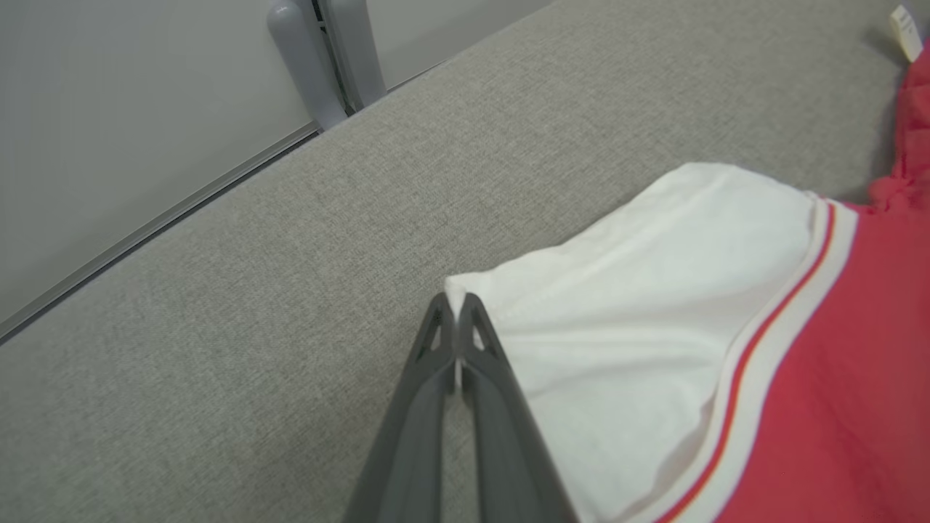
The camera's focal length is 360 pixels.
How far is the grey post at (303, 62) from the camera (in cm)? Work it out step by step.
True size ≈ 5.0 cm
Endpoints: (288, 70), (325, 52)
Size in the image = √((325 − 288)² + (70 − 52)²) = 41 px
Distance = focal length × true size ÷ size in the image = 360 × 5.0 ÷ 41 = 43.9 cm
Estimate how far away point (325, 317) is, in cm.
13.8
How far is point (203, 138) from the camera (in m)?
0.415
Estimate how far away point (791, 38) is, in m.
0.225
